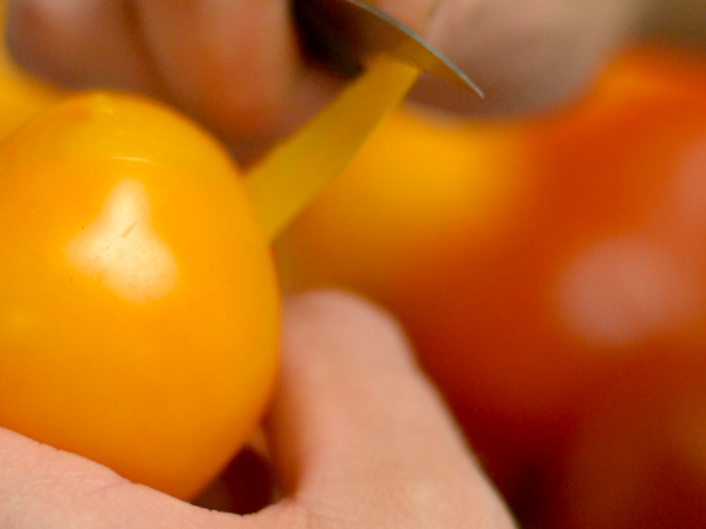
Is the metal knife blade nearer to the camera than the orange tomato seen at (83,289), or the other way round?
The orange tomato.

Measured from the camera, is pixel (78,161) farther than pixel (675,373)? Write 1 for yes and 0 for no.
0

Could you tell me how far apart the metal knife blade seen at (361,36) and pixel (154,349) really are?
Roughly 6.2 centimeters.

